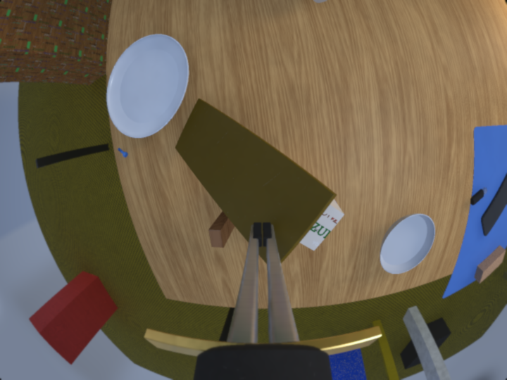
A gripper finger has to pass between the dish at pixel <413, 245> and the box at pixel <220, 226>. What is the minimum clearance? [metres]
0.234

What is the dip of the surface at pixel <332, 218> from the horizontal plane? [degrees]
0

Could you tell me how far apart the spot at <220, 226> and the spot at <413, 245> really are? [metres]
0.329

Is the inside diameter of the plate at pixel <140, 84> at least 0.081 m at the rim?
yes

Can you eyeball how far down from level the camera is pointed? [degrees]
71

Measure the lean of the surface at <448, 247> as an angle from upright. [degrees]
90

